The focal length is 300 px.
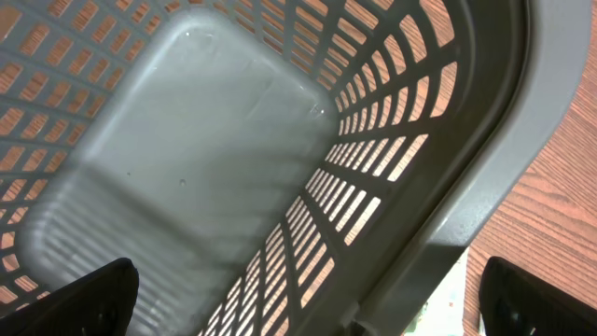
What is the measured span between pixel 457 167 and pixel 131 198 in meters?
0.345

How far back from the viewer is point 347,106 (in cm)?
30.8

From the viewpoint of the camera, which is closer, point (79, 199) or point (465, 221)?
point (465, 221)

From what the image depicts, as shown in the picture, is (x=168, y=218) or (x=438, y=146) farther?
(x=168, y=218)

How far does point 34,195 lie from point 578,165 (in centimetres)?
64.9

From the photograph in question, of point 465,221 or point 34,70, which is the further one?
point 34,70

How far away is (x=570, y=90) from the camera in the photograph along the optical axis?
9.7cm

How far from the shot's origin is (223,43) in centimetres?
34.3

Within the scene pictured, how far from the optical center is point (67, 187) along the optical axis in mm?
339

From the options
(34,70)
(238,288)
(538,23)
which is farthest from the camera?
(238,288)

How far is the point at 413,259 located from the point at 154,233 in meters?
0.322

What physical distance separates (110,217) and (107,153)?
7.3 centimetres

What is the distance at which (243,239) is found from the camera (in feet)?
1.144

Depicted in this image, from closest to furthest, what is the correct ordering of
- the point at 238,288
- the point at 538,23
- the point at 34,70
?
1. the point at 538,23
2. the point at 34,70
3. the point at 238,288

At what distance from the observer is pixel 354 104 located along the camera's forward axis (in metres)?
0.284

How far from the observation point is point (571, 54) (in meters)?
0.095

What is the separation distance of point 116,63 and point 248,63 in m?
0.138

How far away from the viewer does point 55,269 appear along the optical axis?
1.115ft

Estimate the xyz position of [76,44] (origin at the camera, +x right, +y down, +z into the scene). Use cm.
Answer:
(-20.1, -11.2, 27.0)

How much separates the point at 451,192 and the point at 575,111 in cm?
42.0

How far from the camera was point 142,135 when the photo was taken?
34.3cm

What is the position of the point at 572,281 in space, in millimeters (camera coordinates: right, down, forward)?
(351, 145, 386)

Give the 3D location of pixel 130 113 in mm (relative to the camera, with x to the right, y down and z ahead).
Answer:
(-193, -63, 341)
